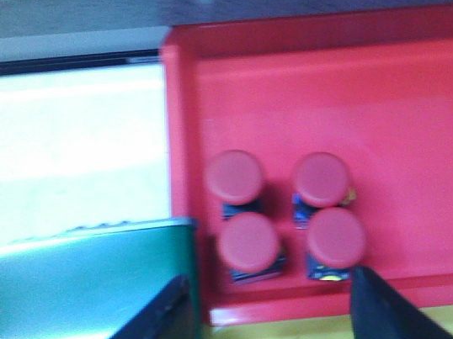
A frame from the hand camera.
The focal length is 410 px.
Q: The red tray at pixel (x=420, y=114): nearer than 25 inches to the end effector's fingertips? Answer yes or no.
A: Yes.
